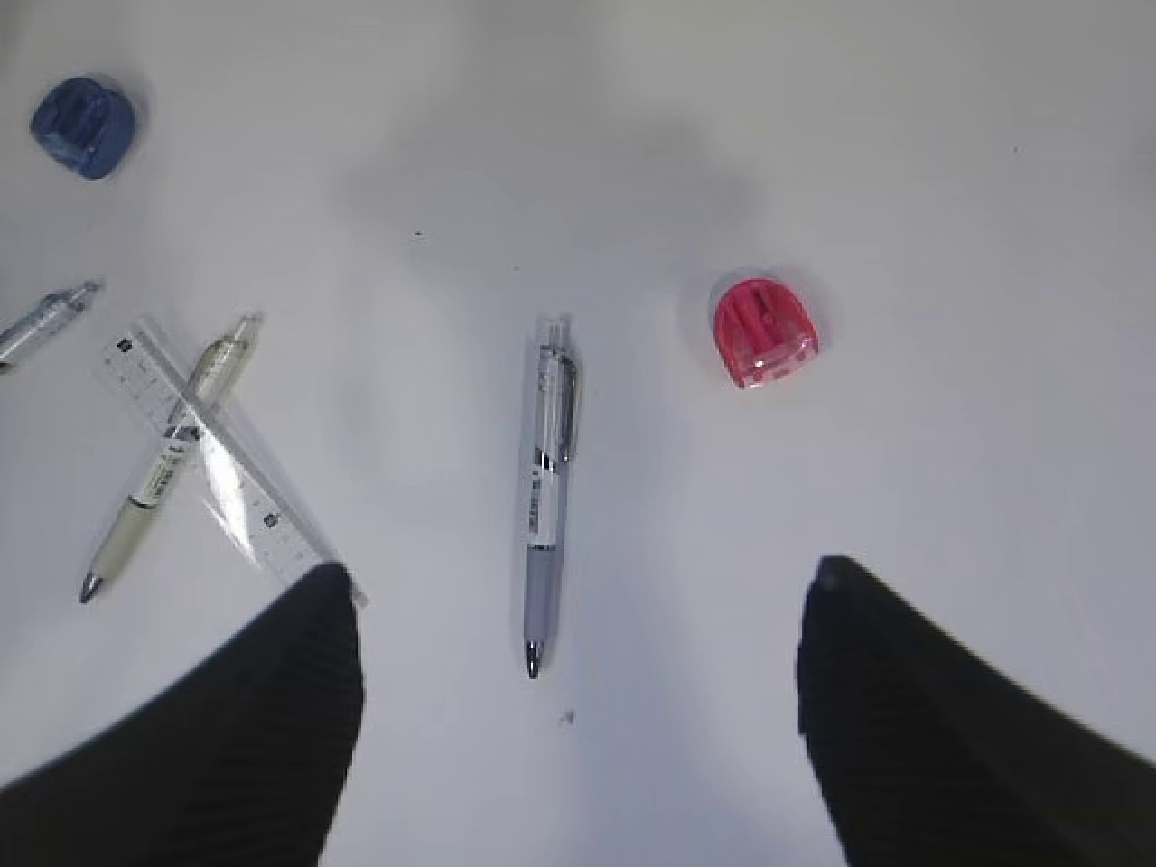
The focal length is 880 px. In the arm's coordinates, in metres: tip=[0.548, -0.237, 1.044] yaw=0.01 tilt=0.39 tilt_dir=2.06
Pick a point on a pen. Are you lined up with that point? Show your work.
Pen: pixel (555, 365)
Where the gripper would land: (674, 409)
Gap right in the image ≈ -0.049 m
Gap up in the image ≈ 0.018 m
Image right, in the arm's axes = (cos(yaw), sin(yaw)) = (cos(0.01), sin(0.01)) = (1.000, 0.010)
Image up, in the arm's axes = (-sin(yaw), cos(yaw)) = (-0.010, 1.000)
Move = gap right · image right + gap up · image up = -0.049 · (1.000, 0.010) + 0.018 · (-0.010, 1.000) = (-0.049, 0.018) m
Target = tip + move = (0.548, -0.237) + (-0.049, 0.018) = (0.499, -0.219) m
Length of the move = √((-0.049)² + 0.018²) = 0.052 m
Lined up (within 0.02 m)? 0.052 ≥ 0.02, so no
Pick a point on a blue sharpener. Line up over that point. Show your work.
Blue sharpener: pixel (85, 121)
Where the gripper would land: (674, 409)
Gap right in the image ≈ -0.260 m
Gap up in the image ≈ 0.127 m
Image right, in the arm's axes = (cos(yaw), sin(yaw)) = (cos(0.01), sin(0.01)) = (1.000, 0.010)
Image up, in the arm's axes = (-sin(yaw), cos(yaw)) = (-0.010, 1.000)
Move = gap right · image right + gap up · image up = -0.260 · (1.000, 0.010) + 0.127 · (-0.010, 1.000) = (-0.261, 0.124) m
Target = tip + move = (0.548, -0.237) + (-0.261, 0.124) = (0.287, -0.113) m
Length of the move = √((-0.261)² + 0.124²) = 0.289 m
Lined up to begin with (within 0.02 m)? 0.289 ≥ 0.02, so no
